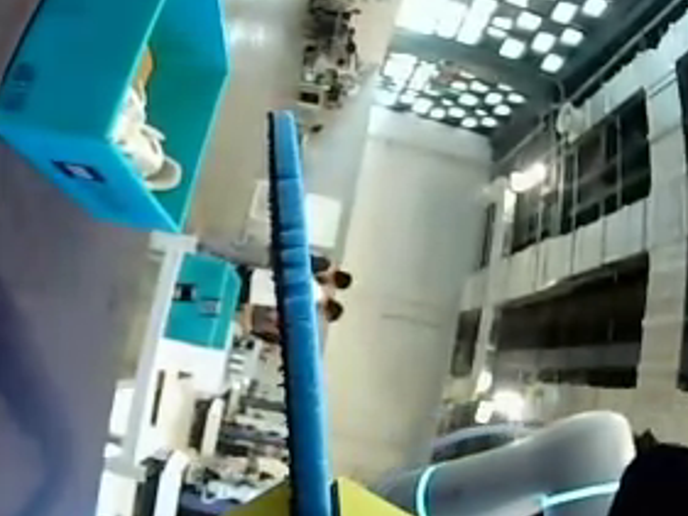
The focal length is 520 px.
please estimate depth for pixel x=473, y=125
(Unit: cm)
859.8 centimetres
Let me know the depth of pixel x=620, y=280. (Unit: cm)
637.6 centimetres
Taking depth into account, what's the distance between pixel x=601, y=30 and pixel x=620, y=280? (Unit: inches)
169.9 inches
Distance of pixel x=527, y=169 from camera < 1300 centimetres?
yep
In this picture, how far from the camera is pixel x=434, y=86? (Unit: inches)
329.9 inches
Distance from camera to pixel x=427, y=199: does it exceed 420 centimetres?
yep
